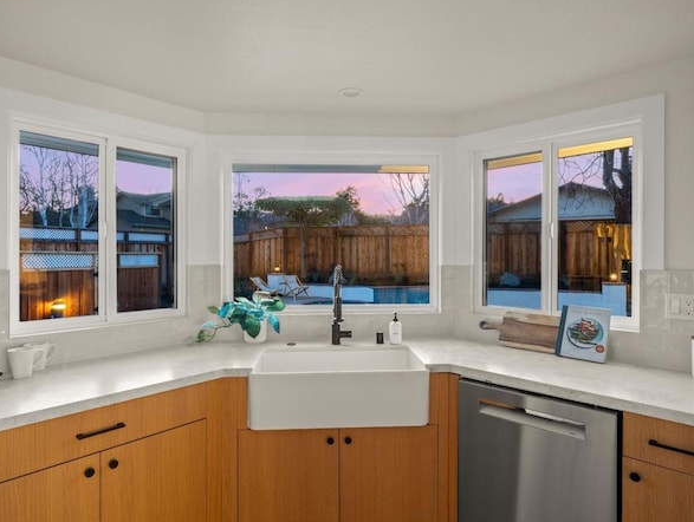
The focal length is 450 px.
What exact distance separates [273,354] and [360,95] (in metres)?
1.47

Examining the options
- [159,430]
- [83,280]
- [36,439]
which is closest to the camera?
[36,439]

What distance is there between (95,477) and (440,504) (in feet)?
4.90

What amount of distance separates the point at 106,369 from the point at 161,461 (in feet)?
1.66

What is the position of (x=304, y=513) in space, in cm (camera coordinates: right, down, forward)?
(-19, 115, 208)

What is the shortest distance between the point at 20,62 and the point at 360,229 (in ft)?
6.26

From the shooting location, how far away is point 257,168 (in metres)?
2.82

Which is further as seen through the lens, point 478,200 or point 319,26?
point 478,200

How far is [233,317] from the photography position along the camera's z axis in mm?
2558

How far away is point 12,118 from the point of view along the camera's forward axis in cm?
199

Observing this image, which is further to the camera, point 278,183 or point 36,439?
point 278,183

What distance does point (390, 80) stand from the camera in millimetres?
2208

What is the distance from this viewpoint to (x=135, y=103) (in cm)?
240

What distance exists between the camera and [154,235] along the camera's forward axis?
2.59 metres

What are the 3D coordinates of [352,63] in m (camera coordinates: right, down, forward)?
(0.03, -0.87, 2.00)

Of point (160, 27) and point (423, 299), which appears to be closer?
point (160, 27)

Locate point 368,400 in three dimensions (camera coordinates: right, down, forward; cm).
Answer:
(10, 64, 208)

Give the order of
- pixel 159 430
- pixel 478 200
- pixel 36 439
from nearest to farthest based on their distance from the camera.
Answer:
pixel 36 439, pixel 159 430, pixel 478 200

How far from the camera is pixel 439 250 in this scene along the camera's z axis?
288cm

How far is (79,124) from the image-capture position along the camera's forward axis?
2194 mm

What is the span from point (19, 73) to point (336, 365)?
6.77 ft

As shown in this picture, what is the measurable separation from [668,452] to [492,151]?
70.2 inches

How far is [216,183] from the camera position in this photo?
272cm
